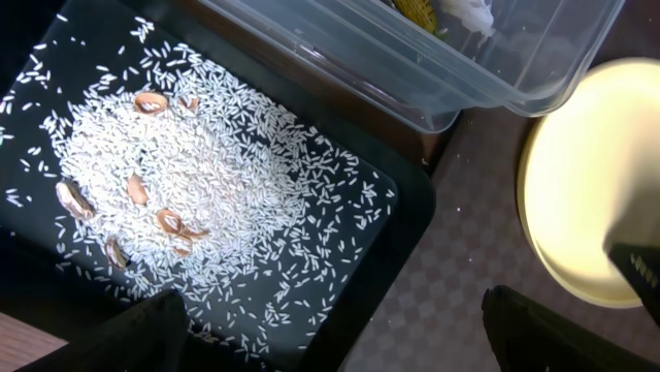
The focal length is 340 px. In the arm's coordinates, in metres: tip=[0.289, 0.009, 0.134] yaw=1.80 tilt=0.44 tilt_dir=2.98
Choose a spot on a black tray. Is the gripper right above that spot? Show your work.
Black tray: at (69, 300)
Where the gripper would land: (295, 224)
Gap right in the picture ≈ -0.142 m
Gap up in the picture ≈ -0.046 m
Picture right, in the arm's axes = (cos(yaw), sin(yaw)) = (cos(1.80), sin(1.80)) = (-0.227, 0.974)
Picture up, in the arm's axes = (-sin(yaw), cos(yaw)) = (-0.974, -0.227)
Move = gap right × picture right + gap up × picture up = -0.142 × (-0.227, 0.974) + (-0.046) × (-0.974, -0.227) = (0.077, -0.128) m
Goal = tip + move = (0.289, 0.009) + (0.077, -0.128) = (0.366, -0.119) m
Length of the move = √(0.077² + (-0.128)²) = 0.149 m
Lined up (within 0.02 m)? 0.149 ≥ 0.02, so no
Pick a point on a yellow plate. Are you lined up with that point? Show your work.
Yellow plate: at (590, 161)
Where the gripper would land: (295, 224)
Gap right in the picture ≈ 0.233 m
Gap up in the picture ≈ 0.048 m
Picture right, in the arm's axes = (cos(yaw), sin(yaw)) = (cos(1.80), sin(1.80)) = (-0.227, 0.974)
Picture up, in the arm's axes = (-sin(yaw), cos(yaw)) = (-0.974, -0.227)
Move = gap right × picture right + gap up × picture up = 0.233 × (-0.227, 0.974) + 0.048 × (-0.974, -0.227) = (-0.100, 0.216) m
Goal = tip + move = (0.289, 0.009) + (-0.100, 0.216) = (0.189, 0.225) m
Length of the move = √((-0.100)² + 0.216²) = 0.238 m
Lined up (within 0.02 m)? 0.238 ≥ 0.02, so no
